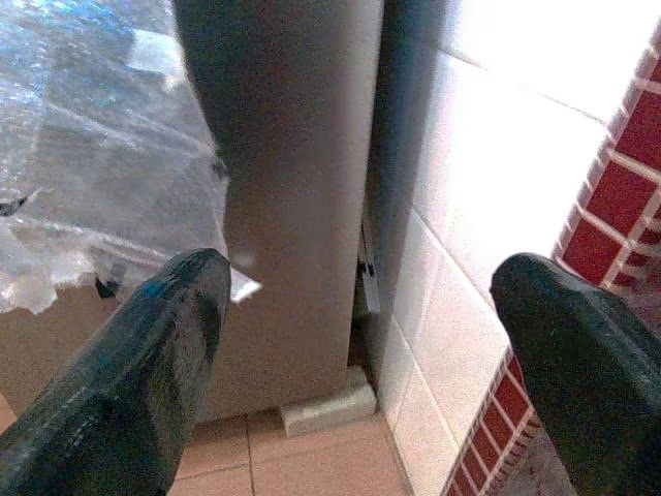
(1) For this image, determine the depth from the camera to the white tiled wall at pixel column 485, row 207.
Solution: 481 mm
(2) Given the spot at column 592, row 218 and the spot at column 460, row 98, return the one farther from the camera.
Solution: the spot at column 460, row 98
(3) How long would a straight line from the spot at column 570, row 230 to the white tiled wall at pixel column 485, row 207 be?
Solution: 131 mm
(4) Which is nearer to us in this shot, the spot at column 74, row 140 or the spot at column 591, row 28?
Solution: the spot at column 591, row 28
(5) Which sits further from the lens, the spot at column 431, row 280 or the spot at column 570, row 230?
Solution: the spot at column 431, row 280
